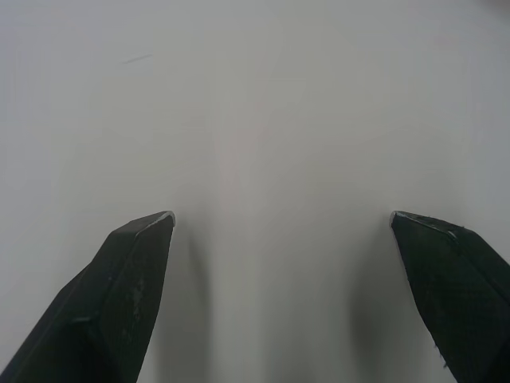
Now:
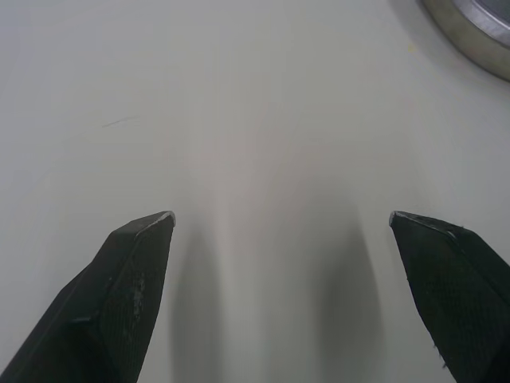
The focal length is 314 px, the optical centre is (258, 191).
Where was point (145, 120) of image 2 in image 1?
[159, 57]
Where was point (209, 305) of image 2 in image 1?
[218, 240]
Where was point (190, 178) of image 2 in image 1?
[203, 114]
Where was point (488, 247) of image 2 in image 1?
on the gripper
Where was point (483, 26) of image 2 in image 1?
out of view
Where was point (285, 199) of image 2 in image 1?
[303, 136]
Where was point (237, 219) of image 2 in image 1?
[251, 155]
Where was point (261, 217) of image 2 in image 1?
[277, 153]
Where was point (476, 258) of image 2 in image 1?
on the gripper
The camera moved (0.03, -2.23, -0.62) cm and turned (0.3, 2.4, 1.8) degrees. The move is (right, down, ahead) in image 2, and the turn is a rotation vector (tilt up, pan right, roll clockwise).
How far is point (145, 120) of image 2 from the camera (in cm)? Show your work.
Match in image 1: (159, 57)
Lens distortion: small
Without the rotation = (159, 57) rotated by (-0.3, -2.4, -1.8) degrees = (140, 60)
Disparity in y = 60 − 120 = -60 px
Pixels from centre = 60 − 191 = -131 px
Depth = (focal length × move down − pixels from centre × move ahead) ÷ disparity = (314 × (-2.23) − (-131) × (-0.62)) ÷ (-60) = (-700.22 − 81.22) ÷ (-60) = -781.44 ÷ (-60) = 13.0 cm
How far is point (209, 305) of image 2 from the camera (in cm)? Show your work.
Match in image 1: (218, 240)
Lens distortion: small
Without the rotation = (218, 240) rotated by (-0.3, -2.4, -1.8) degrees = (206, 243)
Disparity in y = 243 − 305 = -62 px
Pixels from centre = 243 − 191 = 52 px
Depth = (focal length × move down − pixels from centre × move ahead) ÷ disparity = (314 × (-2.23) − 52 × (-0.62)) ÷ (-62) = (-700.22 − (-32.24)) ÷ (-62) = -667.98 ÷ (-62) = 10.8 cm
